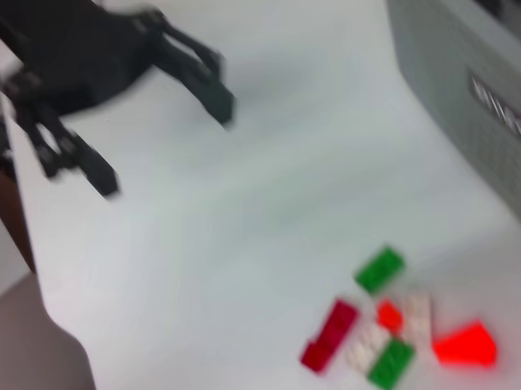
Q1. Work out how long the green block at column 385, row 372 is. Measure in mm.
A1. approximately 29 mm

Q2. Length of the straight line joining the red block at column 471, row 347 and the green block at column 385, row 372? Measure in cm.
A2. approximately 5 cm

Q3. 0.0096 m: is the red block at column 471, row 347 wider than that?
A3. yes

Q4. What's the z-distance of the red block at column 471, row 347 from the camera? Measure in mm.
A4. approximately 329 mm

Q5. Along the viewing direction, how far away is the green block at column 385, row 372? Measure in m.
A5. approximately 0.34 m

